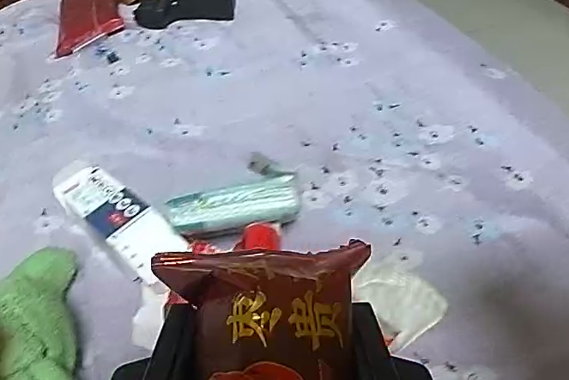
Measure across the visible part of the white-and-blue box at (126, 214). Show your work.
True size: about 3.7 cm
Edge pixels: (100, 242), (143, 198)
Size in pixels = sqrt((143 - 100)^2 + (242 - 198)^2) = 62 px
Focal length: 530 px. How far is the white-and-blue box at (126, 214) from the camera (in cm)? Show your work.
Depth = focal length * true size / size in pixels = 530 * 3.7 / 62 = 31.6 cm
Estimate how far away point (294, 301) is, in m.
0.101
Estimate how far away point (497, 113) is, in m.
0.387
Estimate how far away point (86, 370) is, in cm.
27.3
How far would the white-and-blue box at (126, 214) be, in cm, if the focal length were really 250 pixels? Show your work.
Depth = focal length * true size / size in pixels = 250 * 3.7 / 62 = 14.9 cm
